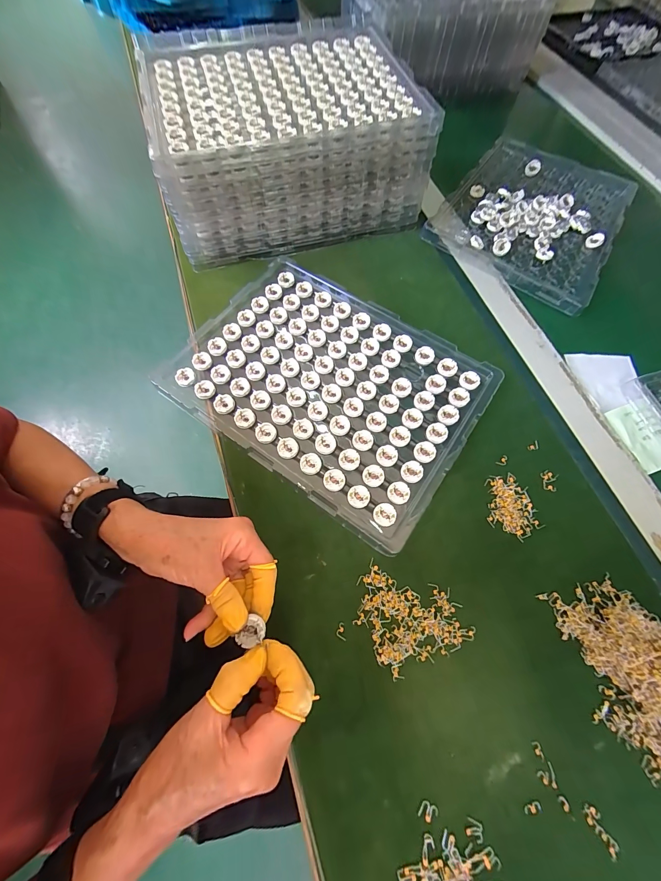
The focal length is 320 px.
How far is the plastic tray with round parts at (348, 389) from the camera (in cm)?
38.6
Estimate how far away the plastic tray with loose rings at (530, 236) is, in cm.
52.8
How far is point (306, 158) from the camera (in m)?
0.40
